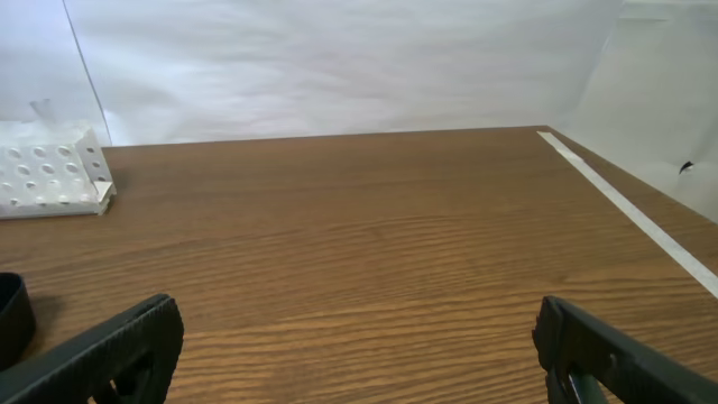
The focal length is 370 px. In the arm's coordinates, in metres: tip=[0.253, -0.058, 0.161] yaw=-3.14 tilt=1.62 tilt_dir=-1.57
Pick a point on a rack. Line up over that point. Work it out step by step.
Rack: pixel (51, 168)
Where the gripper would land: below the image
Offset right in the image ≈ -0.339 m
Offset up in the image ≈ 0.256 m
Image right, in the arm's axes = (cos(yaw), sin(yaw)) = (cos(-3.14), sin(-3.14)) = (-1.000, -0.002)
Image up, in the arm's axes = (-sin(yaw), cos(yaw)) = (0.002, -1.000)
Move = offset right × image right + offset up × image up = -0.339 × (-1.000, -0.002) + 0.256 × (0.002, -1.000) = (0.340, -0.255) m
Goal = tip + move = (0.253, -0.058) + (0.340, -0.255) = (0.593, -0.313) m
Distance to move = √(0.340² + (-0.255)²) = 0.425 m
Lined up before the move (within 0.02 m)? 0.425 ≥ 0.02, so no
